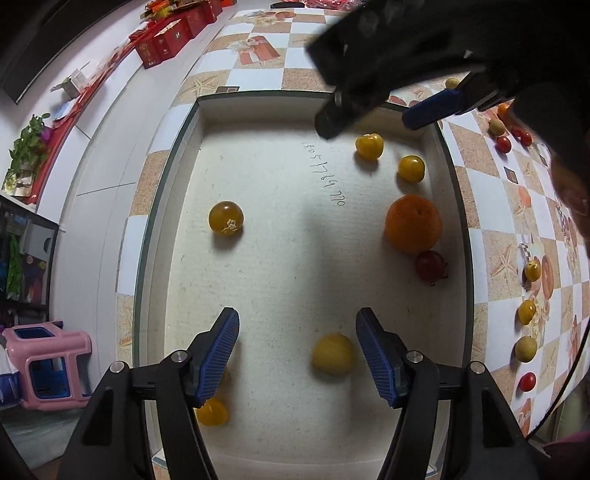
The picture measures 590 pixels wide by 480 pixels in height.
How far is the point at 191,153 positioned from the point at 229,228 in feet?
0.28

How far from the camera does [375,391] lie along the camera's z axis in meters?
0.13

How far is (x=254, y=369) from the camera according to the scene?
133mm

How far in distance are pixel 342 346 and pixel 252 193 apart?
0.12 metres

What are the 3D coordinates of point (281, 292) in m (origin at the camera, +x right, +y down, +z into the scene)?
(-0.010, 0.026, 0.145)

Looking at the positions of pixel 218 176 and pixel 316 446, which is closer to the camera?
pixel 316 446

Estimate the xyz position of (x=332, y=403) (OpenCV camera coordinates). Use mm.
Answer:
(24, 101, 127)

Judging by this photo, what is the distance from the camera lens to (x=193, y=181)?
16.6 centimetres

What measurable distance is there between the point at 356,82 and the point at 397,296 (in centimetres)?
13.1

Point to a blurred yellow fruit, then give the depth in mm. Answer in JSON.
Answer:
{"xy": [333, 354], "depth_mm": 125}

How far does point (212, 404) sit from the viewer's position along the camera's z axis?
4.56 inches

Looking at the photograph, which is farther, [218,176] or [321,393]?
[218,176]

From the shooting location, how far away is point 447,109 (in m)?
0.11

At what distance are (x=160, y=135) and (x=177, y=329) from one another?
185mm

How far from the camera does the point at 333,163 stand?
0.548 ft

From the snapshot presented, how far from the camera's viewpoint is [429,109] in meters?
0.12

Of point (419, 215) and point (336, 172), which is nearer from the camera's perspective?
point (419, 215)

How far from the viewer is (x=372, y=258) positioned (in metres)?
0.15
